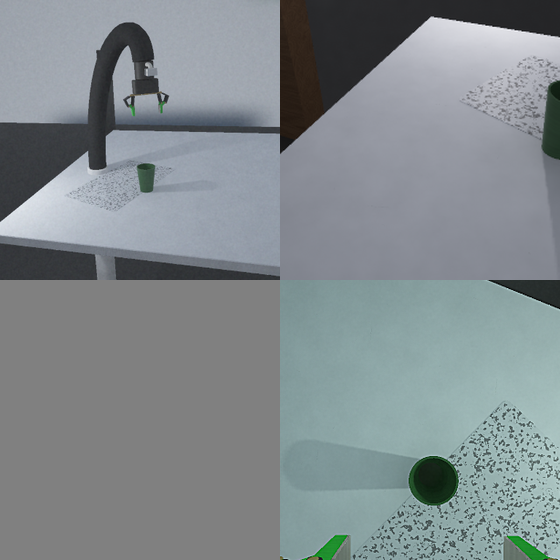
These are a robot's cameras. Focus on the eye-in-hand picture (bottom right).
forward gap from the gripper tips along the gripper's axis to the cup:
27.7cm
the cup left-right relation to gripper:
Right
